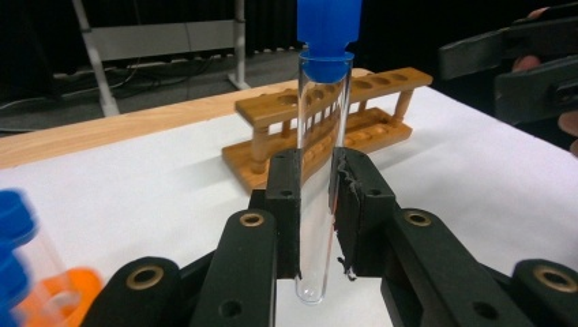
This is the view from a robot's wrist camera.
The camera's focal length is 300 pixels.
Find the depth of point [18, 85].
136.2 centimetres
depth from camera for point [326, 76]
6.6 centimetres
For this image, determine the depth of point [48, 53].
167.6 centimetres
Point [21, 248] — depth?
11.7 centimetres
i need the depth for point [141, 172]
29.8 centimetres
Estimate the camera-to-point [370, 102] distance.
47.0 centimetres
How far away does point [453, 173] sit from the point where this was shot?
34.6 centimetres
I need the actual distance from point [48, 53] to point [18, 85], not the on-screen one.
42.7 centimetres
